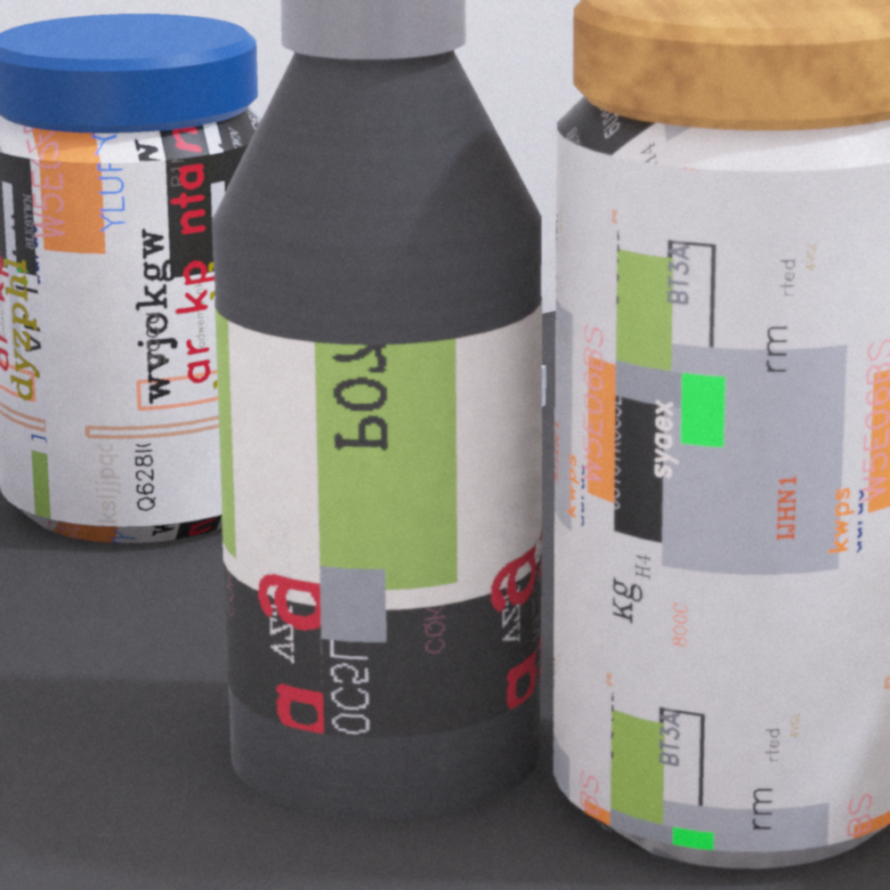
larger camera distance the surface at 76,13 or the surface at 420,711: surface at 76,13
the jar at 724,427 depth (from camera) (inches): 16.5
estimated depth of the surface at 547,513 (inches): 23.9
